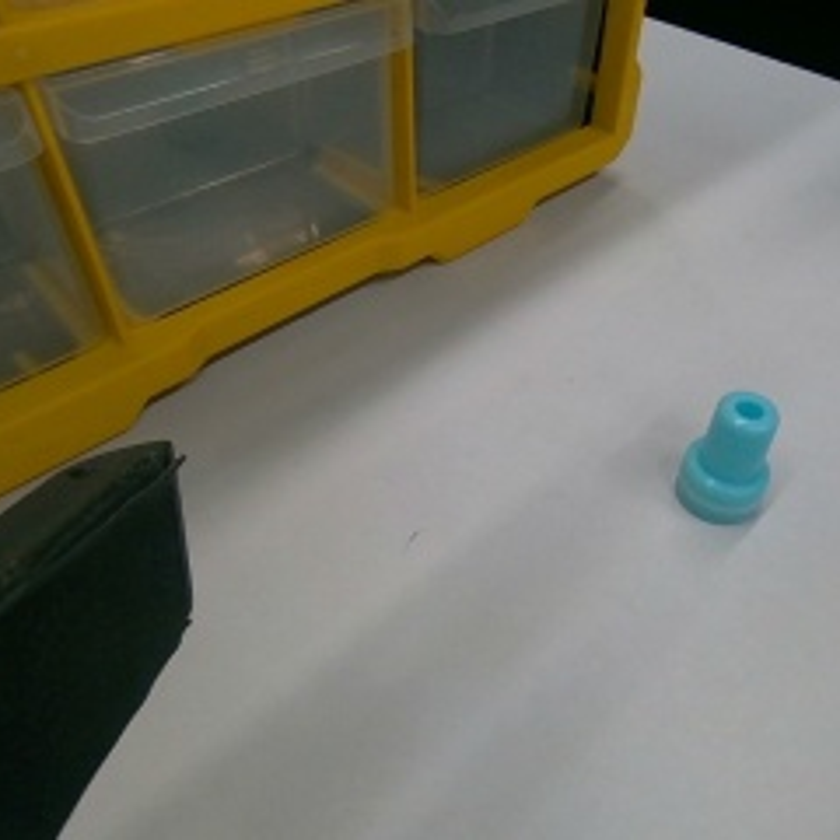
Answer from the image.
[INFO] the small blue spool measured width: 2.3 cm
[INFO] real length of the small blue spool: 4.0 cm
